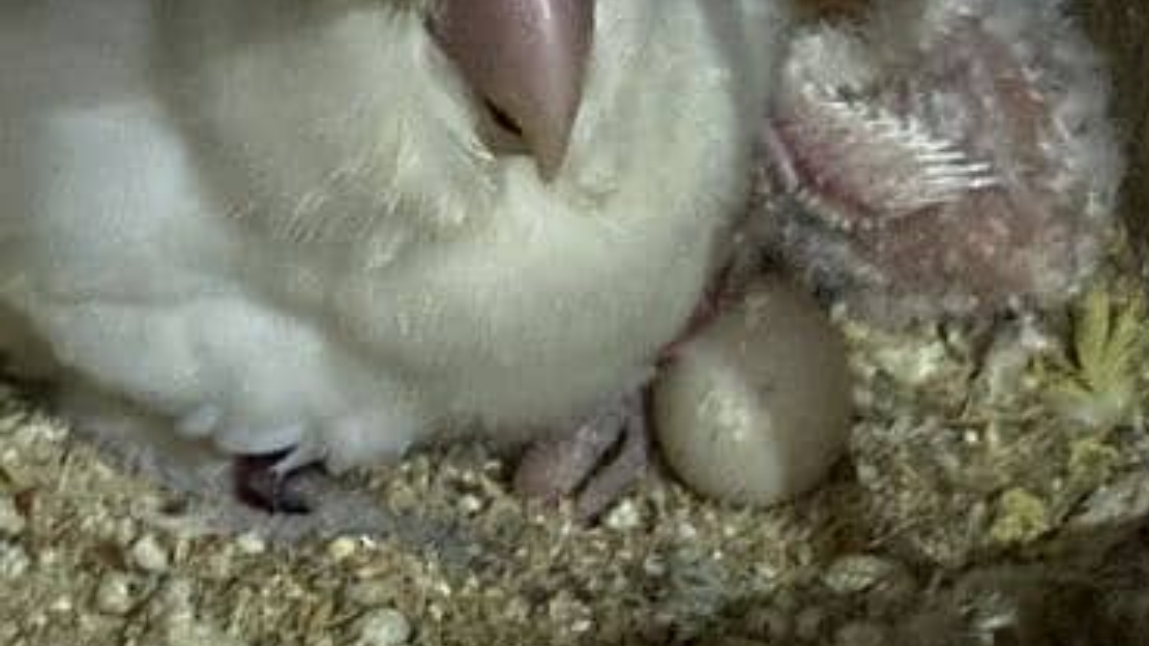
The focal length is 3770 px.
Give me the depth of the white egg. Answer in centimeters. 34.7
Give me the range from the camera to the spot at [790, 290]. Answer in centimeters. 35.7
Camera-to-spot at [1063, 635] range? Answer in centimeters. 34.0
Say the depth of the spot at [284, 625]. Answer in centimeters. 34.7
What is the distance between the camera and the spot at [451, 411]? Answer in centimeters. 33.7
